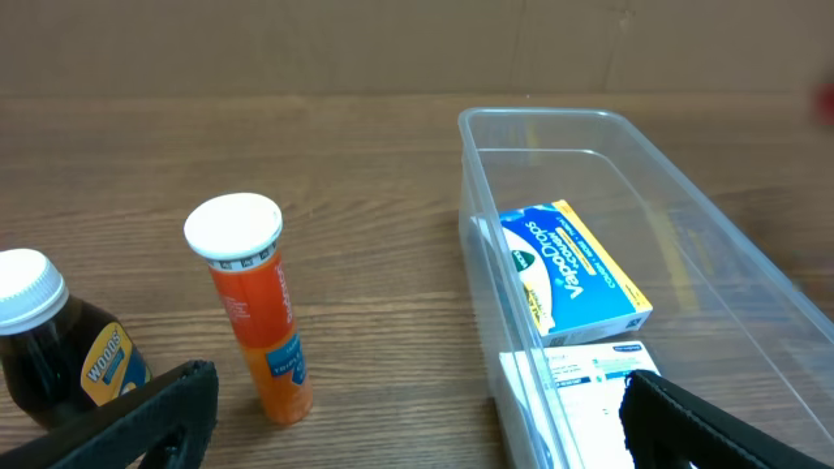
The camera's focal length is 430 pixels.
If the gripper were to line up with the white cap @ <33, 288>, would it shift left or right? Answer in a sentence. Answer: From the hand's current position, the white cap @ <33, 288> is to the left.
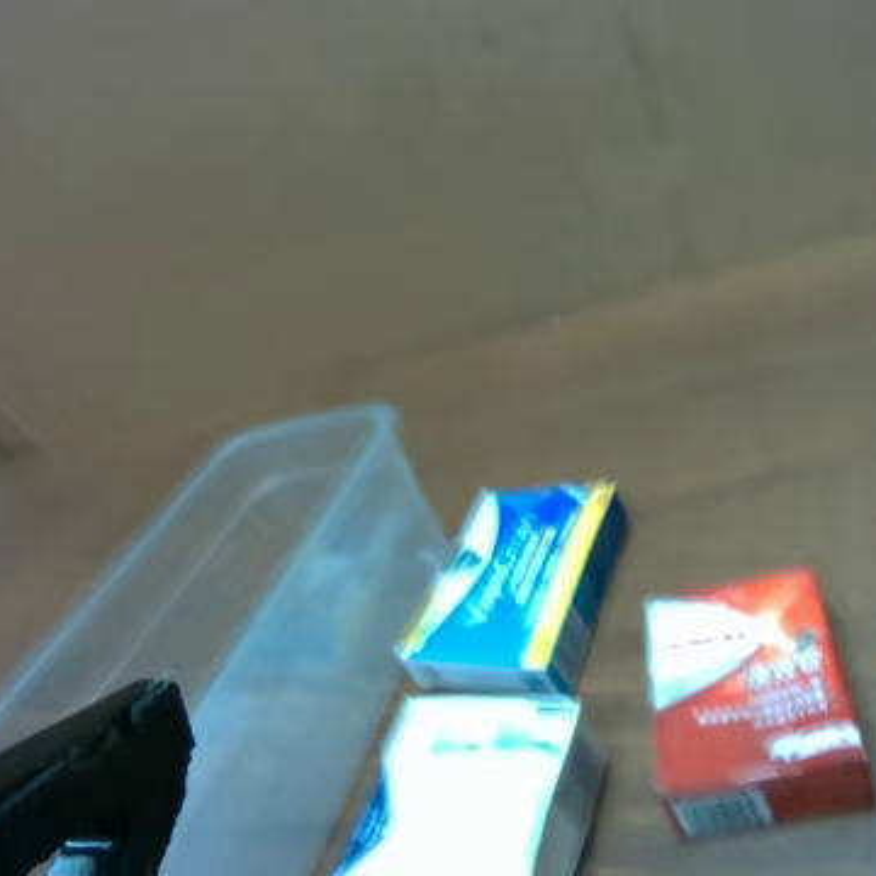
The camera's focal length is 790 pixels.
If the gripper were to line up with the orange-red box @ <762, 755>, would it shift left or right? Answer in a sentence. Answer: From the hand's current position, the orange-red box @ <762, 755> is to the right.
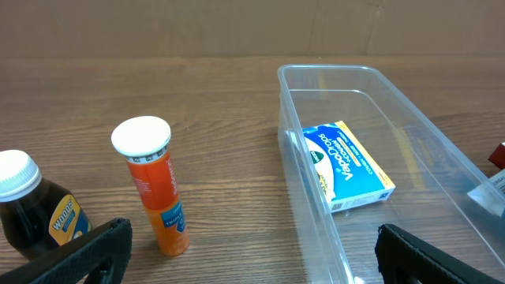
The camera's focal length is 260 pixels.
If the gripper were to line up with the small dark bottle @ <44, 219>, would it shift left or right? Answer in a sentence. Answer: From the hand's current position, the small dark bottle @ <44, 219> is to the left.
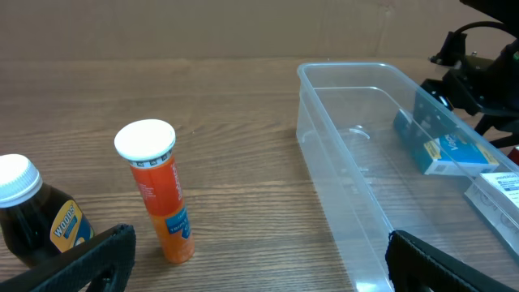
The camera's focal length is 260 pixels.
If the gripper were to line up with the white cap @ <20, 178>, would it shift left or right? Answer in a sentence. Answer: From the hand's current position, the white cap @ <20, 178> is to the left.
